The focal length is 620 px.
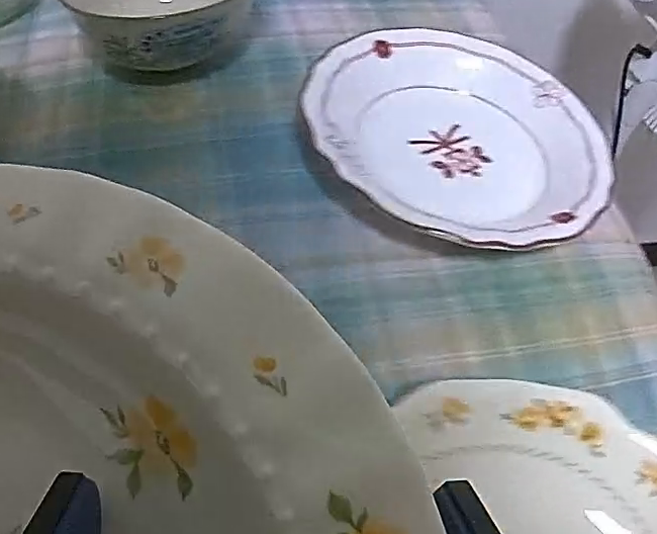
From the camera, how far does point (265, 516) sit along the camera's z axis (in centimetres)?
9.7

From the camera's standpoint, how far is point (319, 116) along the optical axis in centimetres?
31.9

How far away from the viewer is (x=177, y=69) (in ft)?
1.26

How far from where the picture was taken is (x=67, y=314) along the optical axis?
113 mm

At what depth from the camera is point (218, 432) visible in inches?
4.09

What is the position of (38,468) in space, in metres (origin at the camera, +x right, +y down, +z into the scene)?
(-0.060, 0.042, 0.115)

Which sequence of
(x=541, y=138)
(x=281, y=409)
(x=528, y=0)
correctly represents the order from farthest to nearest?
(x=528, y=0) → (x=541, y=138) → (x=281, y=409)

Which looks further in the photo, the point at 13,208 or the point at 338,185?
the point at 338,185

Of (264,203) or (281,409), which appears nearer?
(281,409)

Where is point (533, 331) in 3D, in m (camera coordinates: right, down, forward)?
(0.101, 0.030, 0.293)

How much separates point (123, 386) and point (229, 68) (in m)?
0.32

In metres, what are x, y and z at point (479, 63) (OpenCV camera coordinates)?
(0.098, -0.131, 0.377)

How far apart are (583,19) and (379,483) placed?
759mm

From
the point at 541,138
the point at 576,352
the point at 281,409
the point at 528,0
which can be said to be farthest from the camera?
the point at 528,0

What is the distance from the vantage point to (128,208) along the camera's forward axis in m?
0.12

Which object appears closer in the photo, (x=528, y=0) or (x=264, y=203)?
(x=264, y=203)

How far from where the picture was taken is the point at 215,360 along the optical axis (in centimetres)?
10.7

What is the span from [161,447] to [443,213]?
9.31 inches

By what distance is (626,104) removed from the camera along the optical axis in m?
0.60

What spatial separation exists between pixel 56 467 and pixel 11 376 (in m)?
0.02

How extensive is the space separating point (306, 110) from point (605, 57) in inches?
24.31

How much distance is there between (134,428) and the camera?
11.5cm

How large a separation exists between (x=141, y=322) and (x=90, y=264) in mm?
16
